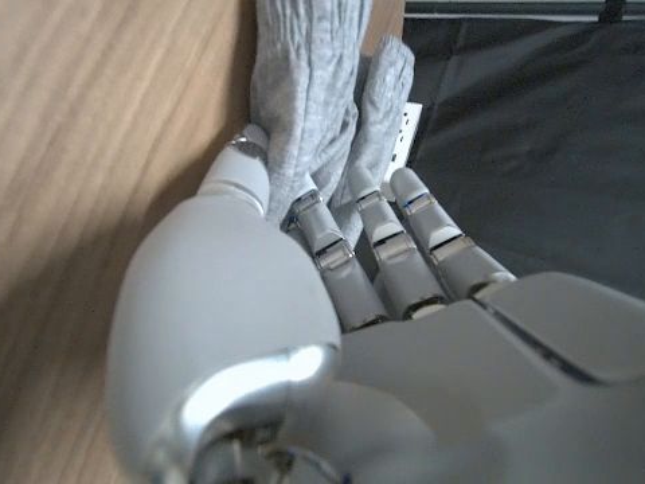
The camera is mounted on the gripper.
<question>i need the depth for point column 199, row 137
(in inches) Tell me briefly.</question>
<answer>Maybe 4 inches.</answer>
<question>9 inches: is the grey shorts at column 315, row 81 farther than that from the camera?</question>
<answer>No.</answer>
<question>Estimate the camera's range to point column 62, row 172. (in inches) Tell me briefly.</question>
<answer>Somewhere near 3 inches.</answer>
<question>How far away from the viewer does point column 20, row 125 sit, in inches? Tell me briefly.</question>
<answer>I'd say 2 inches.</answer>
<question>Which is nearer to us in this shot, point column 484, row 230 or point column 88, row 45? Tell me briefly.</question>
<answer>The nearer one is point column 88, row 45.</answer>
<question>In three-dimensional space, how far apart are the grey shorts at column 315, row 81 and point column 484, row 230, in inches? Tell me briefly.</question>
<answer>It comes to 18 inches.</answer>
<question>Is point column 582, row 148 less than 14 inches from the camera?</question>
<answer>No.</answer>
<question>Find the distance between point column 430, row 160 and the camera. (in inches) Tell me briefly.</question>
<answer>Roughly 22 inches from the viewpoint.</answer>
